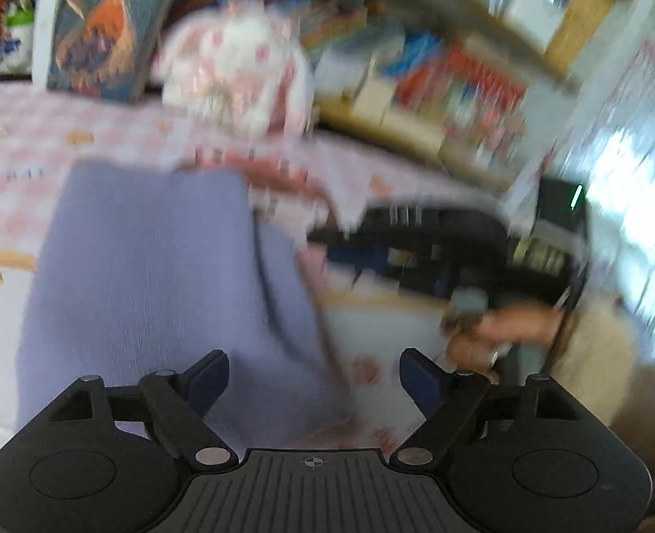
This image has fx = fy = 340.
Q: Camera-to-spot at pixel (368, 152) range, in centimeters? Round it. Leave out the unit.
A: 63
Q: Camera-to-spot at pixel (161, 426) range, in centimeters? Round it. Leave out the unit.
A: 7
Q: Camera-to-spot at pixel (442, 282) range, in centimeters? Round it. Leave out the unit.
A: 20
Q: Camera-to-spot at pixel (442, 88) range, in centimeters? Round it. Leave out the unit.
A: 55
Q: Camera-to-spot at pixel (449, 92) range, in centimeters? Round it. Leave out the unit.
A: 56
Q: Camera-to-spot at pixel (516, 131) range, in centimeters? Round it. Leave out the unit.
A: 60
